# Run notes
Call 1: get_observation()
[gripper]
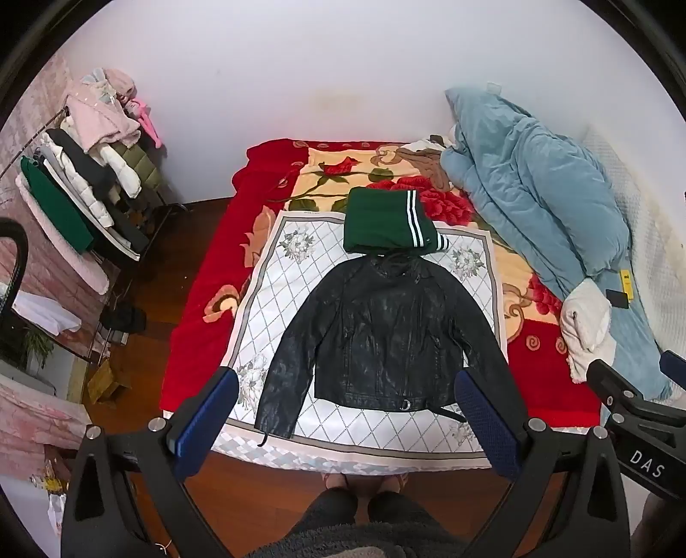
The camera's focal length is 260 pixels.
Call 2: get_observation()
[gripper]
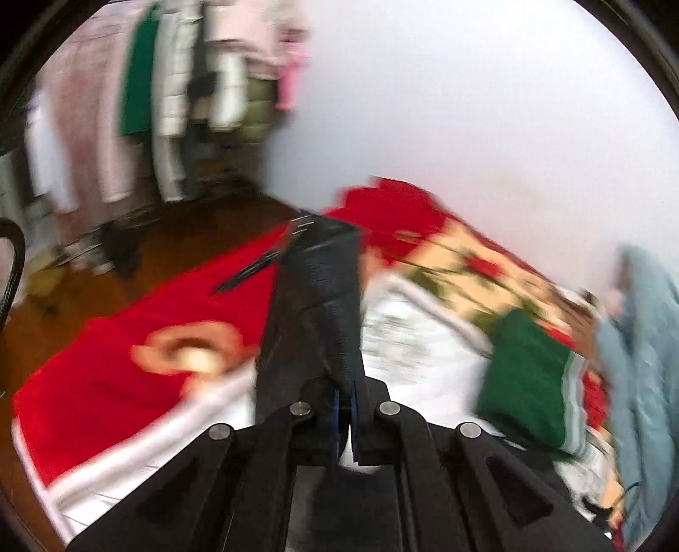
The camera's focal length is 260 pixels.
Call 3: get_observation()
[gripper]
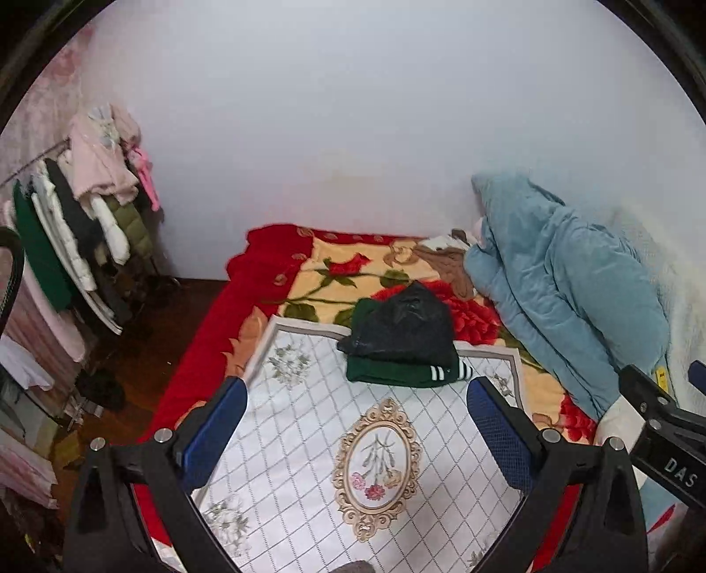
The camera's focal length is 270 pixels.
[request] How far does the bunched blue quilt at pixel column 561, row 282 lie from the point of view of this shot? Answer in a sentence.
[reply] Relative to the camera, the bunched blue quilt at pixel column 561, row 282 sits at a depth of 72.9 cm.
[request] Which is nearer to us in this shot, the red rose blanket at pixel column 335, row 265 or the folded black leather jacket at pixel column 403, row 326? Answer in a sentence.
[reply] From the camera's viewpoint, the closer of the red rose blanket at pixel column 335, row 265 and the folded black leather jacket at pixel column 403, row 326 is the folded black leather jacket.
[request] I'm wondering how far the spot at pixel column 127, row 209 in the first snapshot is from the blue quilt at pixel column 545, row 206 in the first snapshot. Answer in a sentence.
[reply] distance from the blue quilt at pixel column 545, row 206 in the first snapshot to the spot at pixel column 127, row 209 in the first snapshot is roughly 218.6 cm
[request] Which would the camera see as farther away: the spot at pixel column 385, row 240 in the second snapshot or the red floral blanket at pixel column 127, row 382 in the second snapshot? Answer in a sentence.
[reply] For the spot at pixel column 385, row 240 in the second snapshot versus the red floral blanket at pixel column 127, row 382 in the second snapshot, the deeper object is the spot at pixel column 385, row 240 in the second snapshot.
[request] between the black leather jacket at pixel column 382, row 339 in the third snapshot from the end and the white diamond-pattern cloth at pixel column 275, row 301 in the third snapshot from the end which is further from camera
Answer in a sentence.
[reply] Comparing how far the black leather jacket at pixel column 382, row 339 in the third snapshot from the end and the white diamond-pattern cloth at pixel column 275, row 301 in the third snapshot from the end are from the camera, the farther is the white diamond-pattern cloth.
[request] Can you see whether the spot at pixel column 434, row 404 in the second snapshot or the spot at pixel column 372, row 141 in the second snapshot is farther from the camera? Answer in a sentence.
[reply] Of the spot at pixel column 434, row 404 in the second snapshot and the spot at pixel column 372, row 141 in the second snapshot, the more remote from the camera is the spot at pixel column 372, row 141 in the second snapshot.
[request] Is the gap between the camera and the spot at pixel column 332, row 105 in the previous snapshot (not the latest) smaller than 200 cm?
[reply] yes
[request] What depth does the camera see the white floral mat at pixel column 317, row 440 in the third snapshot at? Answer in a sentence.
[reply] Along the camera's viewing axis, the white floral mat at pixel column 317, row 440 in the third snapshot is 60.8 cm out.
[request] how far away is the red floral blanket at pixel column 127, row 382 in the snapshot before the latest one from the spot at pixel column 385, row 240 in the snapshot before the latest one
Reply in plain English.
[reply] Straight-line distance, the spot at pixel column 385, row 240 in the snapshot before the latest one to the red floral blanket at pixel column 127, row 382 in the snapshot before the latest one: 68.0 cm.
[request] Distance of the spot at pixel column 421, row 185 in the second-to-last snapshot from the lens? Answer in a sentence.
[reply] Measured from the camera, the spot at pixel column 421, row 185 in the second-to-last snapshot is 105.2 cm away.
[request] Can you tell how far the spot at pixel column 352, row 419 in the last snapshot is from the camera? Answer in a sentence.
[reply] Relative to the camera, the spot at pixel column 352, row 419 in the last snapshot sits at a depth of 65.5 cm.
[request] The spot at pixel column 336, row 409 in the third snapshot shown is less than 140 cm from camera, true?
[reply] yes
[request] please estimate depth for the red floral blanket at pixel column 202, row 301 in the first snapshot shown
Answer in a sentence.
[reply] Relative to the camera, the red floral blanket at pixel column 202, row 301 in the first snapshot shown sits at a depth of 82.2 cm.
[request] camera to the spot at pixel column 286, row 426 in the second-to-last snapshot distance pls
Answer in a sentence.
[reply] The camera depth at the spot at pixel column 286, row 426 in the second-to-last snapshot is 6.5 cm.
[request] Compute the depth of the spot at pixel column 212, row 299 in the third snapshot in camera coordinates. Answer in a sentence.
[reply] From where the picture was taken, the spot at pixel column 212, row 299 in the third snapshot is about 162.5 cm away.
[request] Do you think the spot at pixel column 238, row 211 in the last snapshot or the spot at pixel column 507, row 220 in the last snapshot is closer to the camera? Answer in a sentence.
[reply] Of the spot at pixel column 507, row 220 in the last snapshot and the spot at pixel column 238, row 211 in the last snapshot, the one nearer the lens is the spot at pixel column 507, row 220 in the last snapshot.
